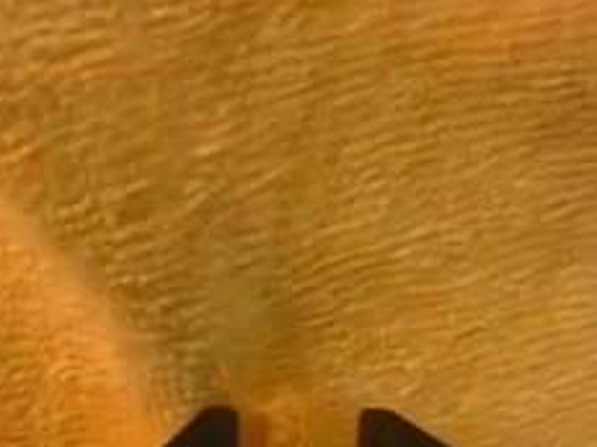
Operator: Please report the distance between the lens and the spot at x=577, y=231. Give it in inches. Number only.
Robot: 4.7
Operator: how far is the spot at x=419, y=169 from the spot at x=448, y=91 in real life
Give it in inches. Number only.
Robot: 0.4
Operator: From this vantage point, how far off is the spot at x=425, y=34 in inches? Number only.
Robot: 4.3
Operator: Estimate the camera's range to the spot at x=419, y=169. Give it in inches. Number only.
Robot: 4.4
